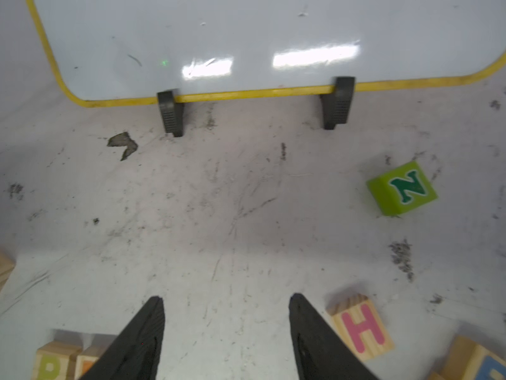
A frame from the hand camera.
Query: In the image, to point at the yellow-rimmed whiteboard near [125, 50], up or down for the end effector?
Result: Up
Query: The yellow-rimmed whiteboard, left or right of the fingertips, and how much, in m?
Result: Left 0.083 meters
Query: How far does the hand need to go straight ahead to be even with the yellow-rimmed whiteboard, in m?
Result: Around 0.140 meters
